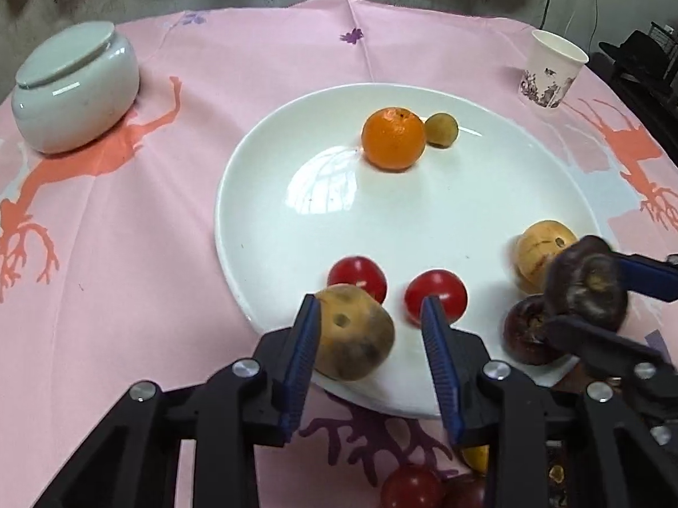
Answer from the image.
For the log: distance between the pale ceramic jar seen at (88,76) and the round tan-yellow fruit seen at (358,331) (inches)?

Approximately 11.1 in.

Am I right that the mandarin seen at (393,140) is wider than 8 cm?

No.

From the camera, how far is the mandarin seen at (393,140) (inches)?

That's 9.3 in.

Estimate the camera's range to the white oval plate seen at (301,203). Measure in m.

About 0.225 m.

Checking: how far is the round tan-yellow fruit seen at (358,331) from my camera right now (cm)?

Somewhere near 13.1 cm.

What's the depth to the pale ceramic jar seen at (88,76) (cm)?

Approximately 20.0 cm.

